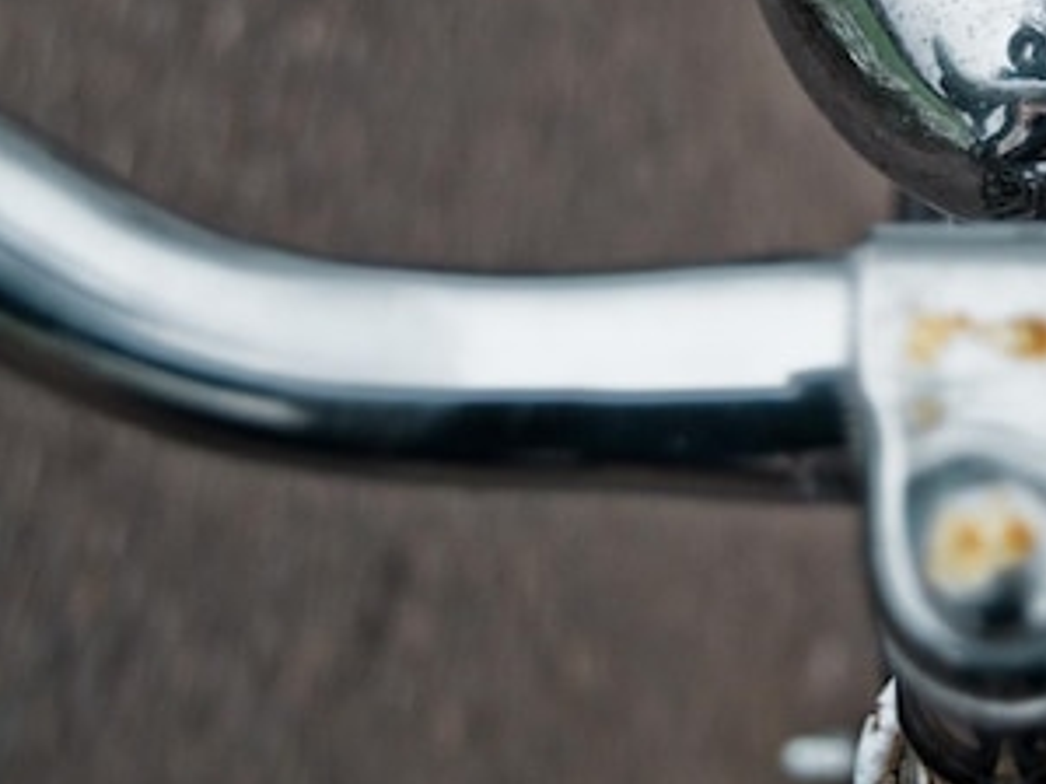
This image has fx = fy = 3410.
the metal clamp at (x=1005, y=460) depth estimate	39.4 centimeters
